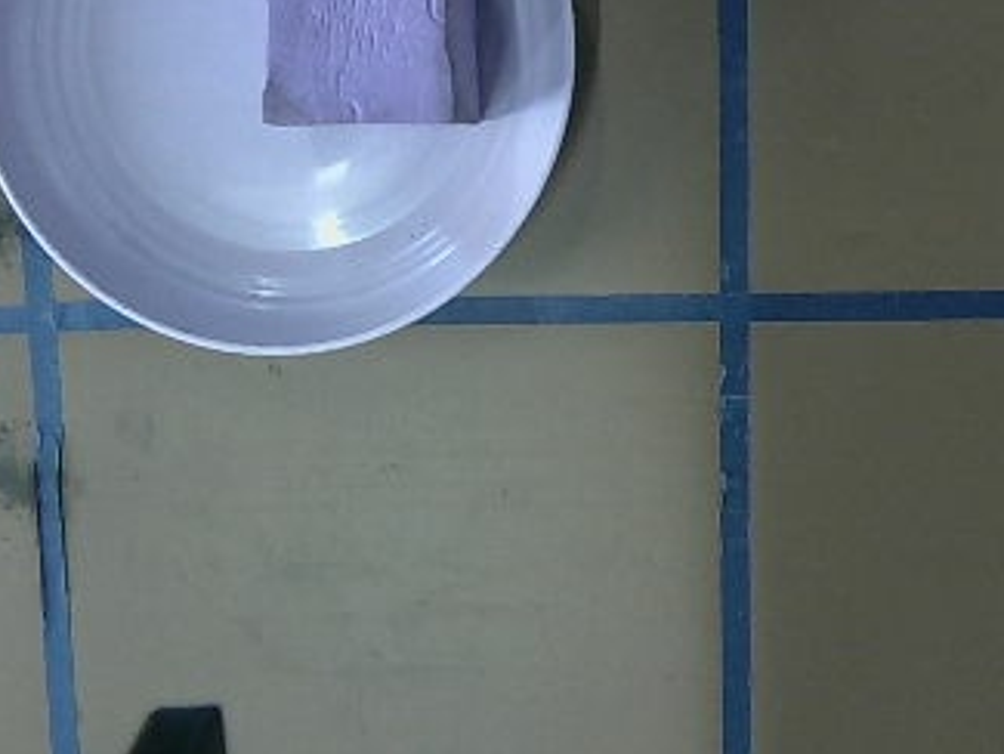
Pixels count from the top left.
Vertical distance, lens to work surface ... 476 mm
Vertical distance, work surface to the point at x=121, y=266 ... 16 mm
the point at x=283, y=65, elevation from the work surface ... 62 mm
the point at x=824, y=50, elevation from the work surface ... 0 mm
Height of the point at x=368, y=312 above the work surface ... 21 mm
